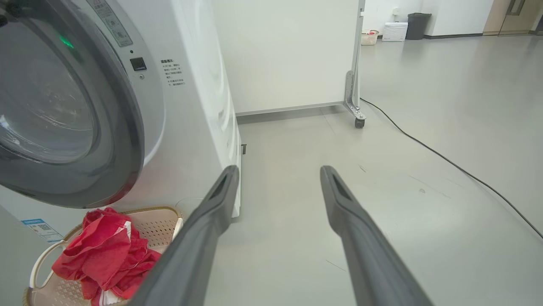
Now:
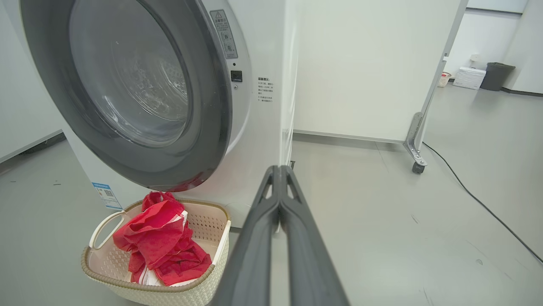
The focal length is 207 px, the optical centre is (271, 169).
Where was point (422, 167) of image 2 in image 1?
[362, 121]
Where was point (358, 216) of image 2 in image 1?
[313, 181]
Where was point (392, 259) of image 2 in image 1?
hidden
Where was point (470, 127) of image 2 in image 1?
[401, 76]
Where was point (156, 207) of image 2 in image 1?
[93, 225]
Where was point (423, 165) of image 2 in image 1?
[362, 119]
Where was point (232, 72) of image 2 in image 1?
[133, 60]
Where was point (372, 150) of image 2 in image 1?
[317, 117]
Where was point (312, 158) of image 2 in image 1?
[262, 137]
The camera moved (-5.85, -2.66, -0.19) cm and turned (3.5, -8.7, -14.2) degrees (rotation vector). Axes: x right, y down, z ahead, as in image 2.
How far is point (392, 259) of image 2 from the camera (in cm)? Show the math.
In image 1: hidden, so can't triangulate
Depth by eye ≈ 54.7 cm
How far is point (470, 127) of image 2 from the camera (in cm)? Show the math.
In image 1: (401, 76)
Lens distortion: too large to triangulate
Depth by eye ≈ 130.6 cm
